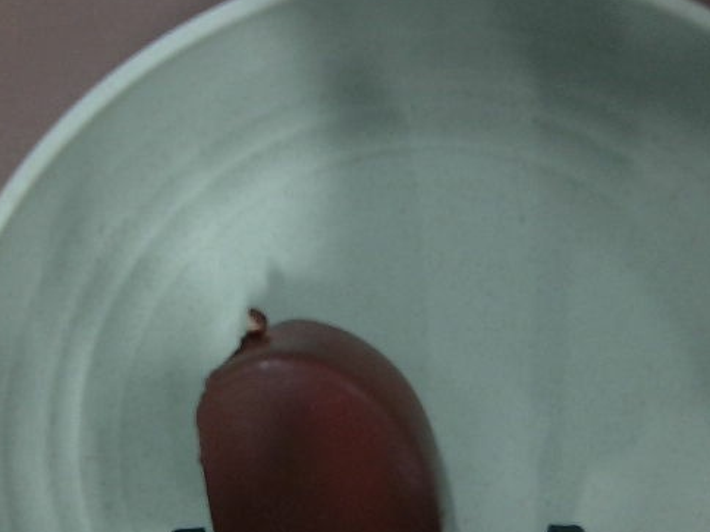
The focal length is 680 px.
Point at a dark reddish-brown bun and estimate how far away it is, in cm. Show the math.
Location: (323, 484)
Edges: (205, 491), (438, 474)
Size in pixels = √((438 − 205)² + (491 − 474)²) = 234 px
True size ≈ 4.1 cm
Distance = focal length × true size ÷ size in pixels = 680 × 4.1 ÷ 234 = 11.9 cm
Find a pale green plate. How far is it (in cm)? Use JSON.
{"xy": [508, 178], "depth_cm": 13.9}
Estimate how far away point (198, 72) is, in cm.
11.6
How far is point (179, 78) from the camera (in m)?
0.115
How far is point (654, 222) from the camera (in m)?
0.141
